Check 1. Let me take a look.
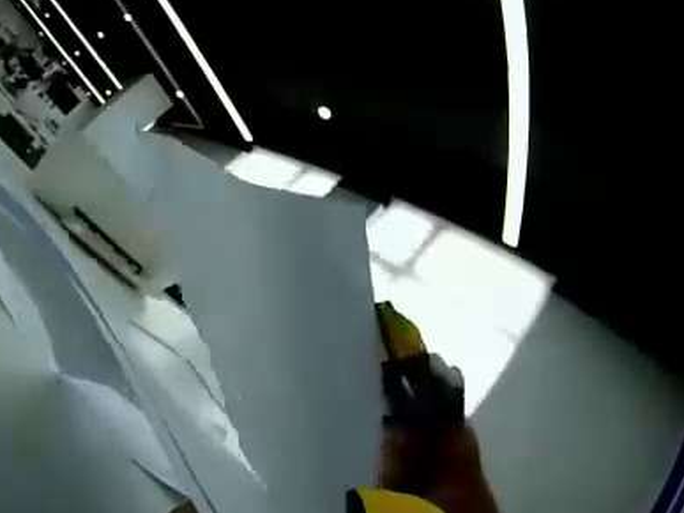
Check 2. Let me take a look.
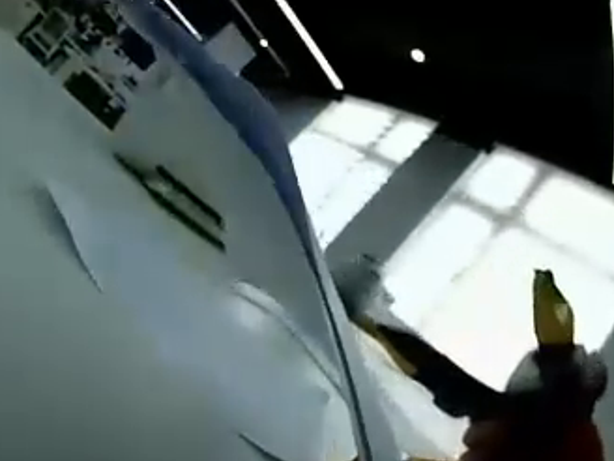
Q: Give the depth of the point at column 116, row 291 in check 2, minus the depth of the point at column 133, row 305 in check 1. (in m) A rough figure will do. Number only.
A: -0.3
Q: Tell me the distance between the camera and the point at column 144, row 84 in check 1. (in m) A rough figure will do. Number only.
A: 4.7
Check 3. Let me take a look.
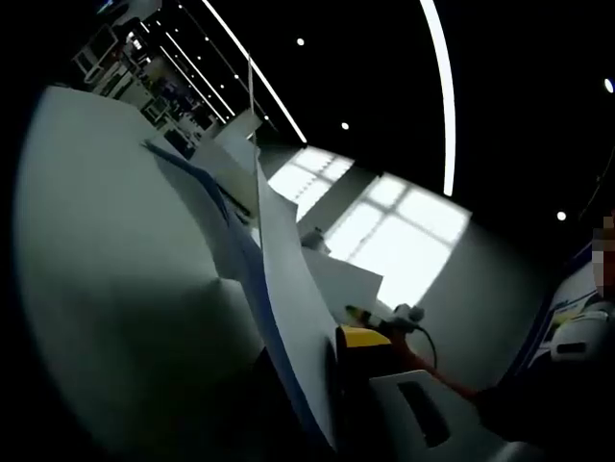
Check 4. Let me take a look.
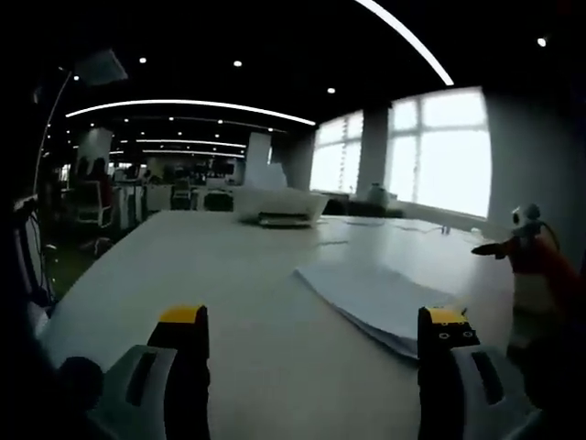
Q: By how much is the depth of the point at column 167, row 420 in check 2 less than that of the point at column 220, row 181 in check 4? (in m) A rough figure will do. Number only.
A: 3.4
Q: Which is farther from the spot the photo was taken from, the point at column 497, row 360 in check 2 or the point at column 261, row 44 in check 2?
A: point at column 261, row 44 in check 2
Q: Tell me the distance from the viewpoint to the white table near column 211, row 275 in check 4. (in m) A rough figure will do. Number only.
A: 0.3
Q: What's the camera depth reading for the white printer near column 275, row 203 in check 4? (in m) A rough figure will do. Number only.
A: 0.8
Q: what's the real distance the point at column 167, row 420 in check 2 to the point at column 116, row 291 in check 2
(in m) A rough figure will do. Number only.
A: 0.1
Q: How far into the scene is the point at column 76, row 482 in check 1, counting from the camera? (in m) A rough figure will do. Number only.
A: 0.1
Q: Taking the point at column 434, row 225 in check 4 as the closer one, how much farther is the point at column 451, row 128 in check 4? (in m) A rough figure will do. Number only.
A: 0.3
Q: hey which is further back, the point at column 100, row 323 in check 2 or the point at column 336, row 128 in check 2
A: point at column 336, row 128 in check 2
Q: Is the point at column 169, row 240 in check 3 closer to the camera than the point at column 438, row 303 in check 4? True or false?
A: true
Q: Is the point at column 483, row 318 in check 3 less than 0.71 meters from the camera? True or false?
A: false
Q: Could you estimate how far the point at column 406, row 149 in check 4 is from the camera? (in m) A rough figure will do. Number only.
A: 2.6
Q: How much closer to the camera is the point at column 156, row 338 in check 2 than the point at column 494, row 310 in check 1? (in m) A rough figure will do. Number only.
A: 2.6
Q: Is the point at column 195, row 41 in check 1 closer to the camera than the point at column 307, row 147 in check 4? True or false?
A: true
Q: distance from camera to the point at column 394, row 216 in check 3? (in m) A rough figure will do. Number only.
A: 3.0
